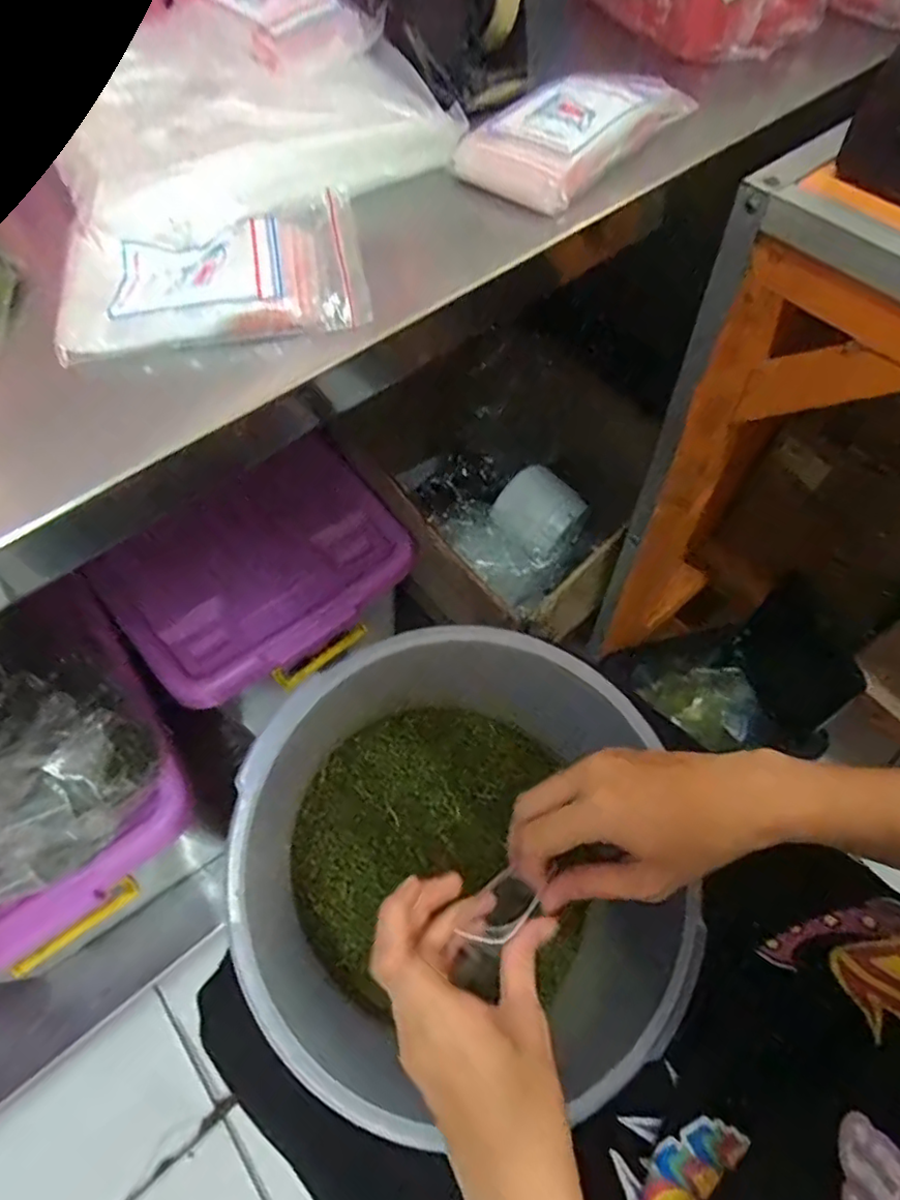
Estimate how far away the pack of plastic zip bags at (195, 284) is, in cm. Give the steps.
Edges: (61, 296), (361, 258)
Real size ≈ 15.9 cm
Size in pixels = √((361 − 61)² + (296 − 258)²) = 302 px
Focal length ≈ 640 px
Distance from the camera = focal length × real size / size in pixels = 640 × 15.9 / 302 = 33.7 cm
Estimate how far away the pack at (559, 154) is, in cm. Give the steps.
Edges: (451, 168), (696, 103)
Real size ≈ 15.9 cm
Size in pixels = √((696 − 451)² + (168 − 103)²) = 253 px
Distance from the camera = focal length × real size / size in pixels = 640 × 15.9 / 253 = 40.2 cm
